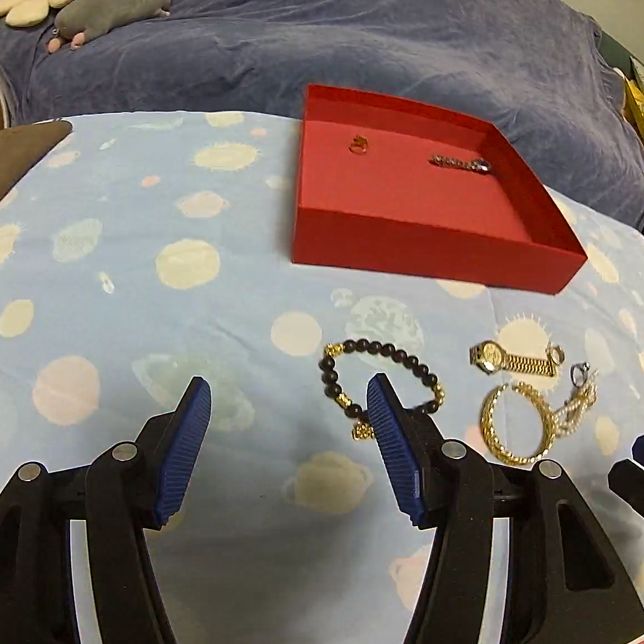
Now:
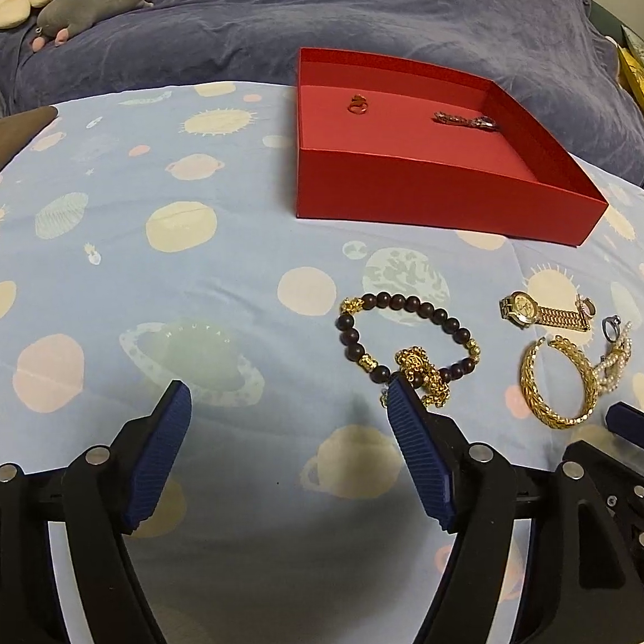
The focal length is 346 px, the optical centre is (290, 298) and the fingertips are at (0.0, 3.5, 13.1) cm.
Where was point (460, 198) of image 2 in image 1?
[442, 254]
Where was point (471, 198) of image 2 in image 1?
[453, 254]
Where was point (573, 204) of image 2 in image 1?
[552, 258]
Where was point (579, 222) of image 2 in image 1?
[557, 274]
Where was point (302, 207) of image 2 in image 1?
[298, 253]
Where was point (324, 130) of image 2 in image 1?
[324, 175]
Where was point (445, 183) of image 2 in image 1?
[430, 240]
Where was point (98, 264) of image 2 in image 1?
[111, 294]
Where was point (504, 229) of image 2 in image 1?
[484, 279]
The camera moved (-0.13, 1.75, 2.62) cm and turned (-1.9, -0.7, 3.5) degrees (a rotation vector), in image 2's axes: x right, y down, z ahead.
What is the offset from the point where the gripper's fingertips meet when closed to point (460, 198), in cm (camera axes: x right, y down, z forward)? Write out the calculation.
Match in image 1: (442, 254)
Lens distortion: too large to triangulate
Depth ≈ 18.8 cm
Right of the camera ≈ 10.4 cm
Down from the camera ≈ -6.2 cm
From the fingertips = (right, down, depth) - fingertips = (10.4, -6.2, 18.8) - (0.0, 3.5, 13.1) = (10.4, -9.7, 5.7) cm
Between the fingers? no
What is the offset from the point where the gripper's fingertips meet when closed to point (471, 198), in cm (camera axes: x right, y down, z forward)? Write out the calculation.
Match in image 1: (453, 254)
Lens distortion: too large to triangulate
Depth ≈ 18.7 cm
Right of the camera ≈ 11.2 cm
Down from the camera ≈ -6.2 cm
From the fingertips = (right, down, depth) - fingertips = (11.2, -6.2, 18.7) - (0.0, 3.5, 13.1) = (11.2, -9.7, 5.6) cm
Between the fingers? no
